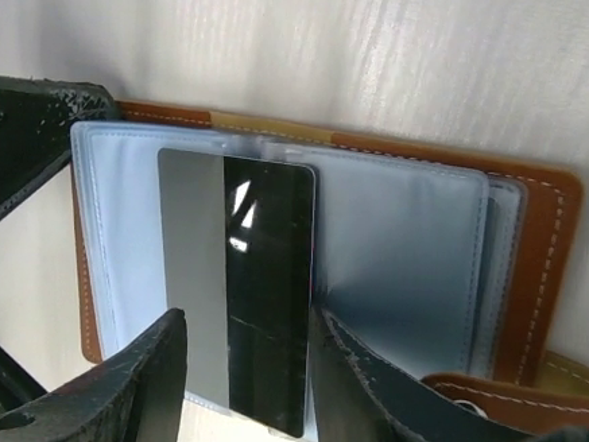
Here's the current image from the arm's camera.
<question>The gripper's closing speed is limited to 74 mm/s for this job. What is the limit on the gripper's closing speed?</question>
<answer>The gripper's closing speed is limited to 74 mm/s.</answer>
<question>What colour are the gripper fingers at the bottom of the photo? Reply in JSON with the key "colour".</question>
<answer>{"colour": "black"}</answer>
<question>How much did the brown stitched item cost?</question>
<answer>Can't tell from the photo.</answer>
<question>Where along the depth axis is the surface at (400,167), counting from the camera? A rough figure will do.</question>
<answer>Somewhere near 124 mm.</answer>
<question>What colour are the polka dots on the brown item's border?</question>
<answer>The brown border has no polka dots; it has a line of stitching.</answer>
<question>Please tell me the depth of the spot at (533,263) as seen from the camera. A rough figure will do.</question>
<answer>Somewhere near 117 mm.</answer>
